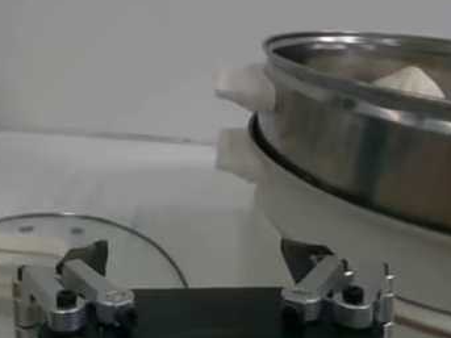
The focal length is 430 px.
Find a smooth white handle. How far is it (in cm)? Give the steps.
Pixel: (243, 87)
Endpoints: (214, 88), (274, 88)
Span in the image = 274 - 214 = 60 px
Actual span ≈ 4.4 cm
Distance from the camera = focal length · actual span / span in the image = 430 · 4.4 / 60 = 31.5 cm
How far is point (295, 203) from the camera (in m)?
0.31
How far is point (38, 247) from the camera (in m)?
0.34
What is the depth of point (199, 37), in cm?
65.9
